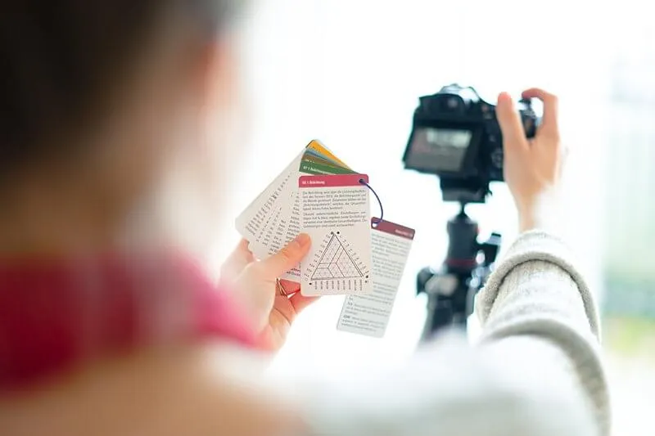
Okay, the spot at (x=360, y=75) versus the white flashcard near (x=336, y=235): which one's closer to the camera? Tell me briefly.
Going with the white flashcard near (x=336, y=235).
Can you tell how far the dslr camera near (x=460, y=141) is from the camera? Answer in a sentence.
It's 3.9 ft away.
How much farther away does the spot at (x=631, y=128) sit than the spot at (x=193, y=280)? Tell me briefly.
Around 3.2 ft, I think.
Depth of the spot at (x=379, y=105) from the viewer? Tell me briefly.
4.7 ft, roughly.
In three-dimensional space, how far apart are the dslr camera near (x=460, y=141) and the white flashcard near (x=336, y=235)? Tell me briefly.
Approximately 0.8 ft.
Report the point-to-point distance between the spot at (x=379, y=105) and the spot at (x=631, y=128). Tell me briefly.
About 1.4 ft apart.
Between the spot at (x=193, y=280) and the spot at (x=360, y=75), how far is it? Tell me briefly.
approx 2.6 ft
